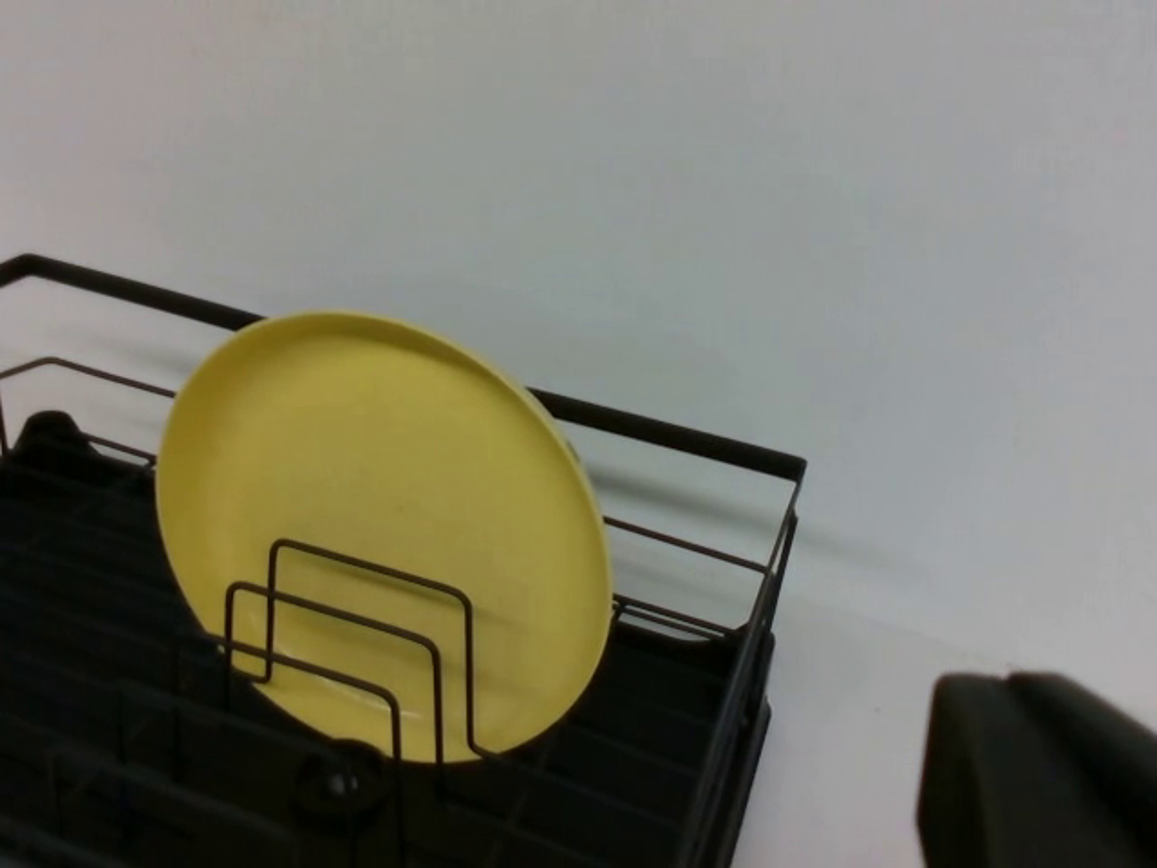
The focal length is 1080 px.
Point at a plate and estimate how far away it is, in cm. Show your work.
Location: (351, 434)
Edges: (224, 344), (550, 722)
Apparent size = sqrt((550 - 224)^2 + (722 - 344)^2) = 499 px
Physical size ≈ 20.1 cm
Distance = focal length * physical size / apparent size = 1080 * 20.1 / 499 = 43.5 cm
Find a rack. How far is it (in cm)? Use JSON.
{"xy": [141, 749], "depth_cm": 43.1}
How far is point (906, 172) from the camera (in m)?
0.481
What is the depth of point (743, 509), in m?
0.591
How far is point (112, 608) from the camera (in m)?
0.481
